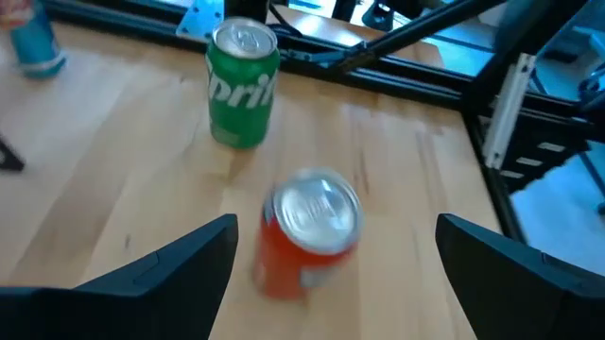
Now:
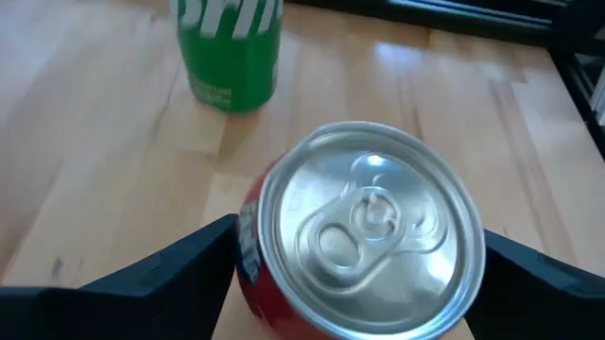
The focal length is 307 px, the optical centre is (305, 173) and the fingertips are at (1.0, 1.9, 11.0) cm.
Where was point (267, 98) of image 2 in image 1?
[262, 139]
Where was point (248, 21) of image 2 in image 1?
[255, 99]
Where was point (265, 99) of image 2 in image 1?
[260, 140]
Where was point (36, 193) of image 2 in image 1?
[110, 195]
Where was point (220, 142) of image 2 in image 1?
[229, 168]
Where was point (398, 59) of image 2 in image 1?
[353, 116]
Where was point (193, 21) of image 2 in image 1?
[223, 98]
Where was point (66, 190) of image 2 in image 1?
[129, 194]
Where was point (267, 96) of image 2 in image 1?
[262, 138]
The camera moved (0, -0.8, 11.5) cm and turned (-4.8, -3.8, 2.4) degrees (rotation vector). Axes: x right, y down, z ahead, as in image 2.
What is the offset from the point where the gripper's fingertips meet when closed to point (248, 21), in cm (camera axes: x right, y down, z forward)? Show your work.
Match in image 1: (255, 99)
Lens distortion: small
Corrected for the turn = (255, 99) rotated by (4.8, 3.8, -2.4) degrees = (271, 74)
Parallax in y = 74 − 21 = 53 px
Pixels from centre = 74 − 173 = -99 px
Depth = (focal length × move down − pixels from centre × move ahead) ÷ parallax = (307 × (-0.8) − (-99) × 11.5) ÷ 53 = (-245.6 − (-1138.5)) ÷ 53 = 892.9 ÷ 53 = 16.8 cm
Right of the camera = (x − centre x) × depth ÷ focal length = (248 − 305) × 16.8 ÷ 307 = -3.1 cm
Down from the camera = (y − centre y) × depth ÷ focal length = (21 − 173) × 16.8 ÷ 307 = -8.3 cm
Offset = (right, down, depth) − fingertips = (-3.1, -8.3, 16.8) − (1.0, 1.9, 11.0) = (-4.1, -10.2, 5.8) cm
If I closed now, would that point be between the fingertips? no
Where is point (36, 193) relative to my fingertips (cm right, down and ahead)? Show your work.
Match in image 1: (110, 195)
Lens distortion: small
Corrected for the turn = (110, 195) rotated by (4.8, 3.8, -2.4) degrees = (139, 176)
Parallax in x = 139 − 36 = 103 px
Pixels from centre = 139 − 305 = -166 px
Depth = (focal length × move right − pixels from centre × move ahead) ÷ parallax = (307 × 0 − (-166) × 11.5) ÷ 103 = (0 − (-1909)) ÷ 103 = 1909 ÷ 103 = 18.5 cm
Right of the camera ≈ -16.5 cm
Down from the camera ≈ 1.2 cm
Offset = (right, down, depth) − fingertips = (-16.5, 1.2, 18.5) − (1.0, 1.9, 11.0) = (-17.5, -0.7, 7.5) cm
If I closed now, would that point be between the fingertips? no
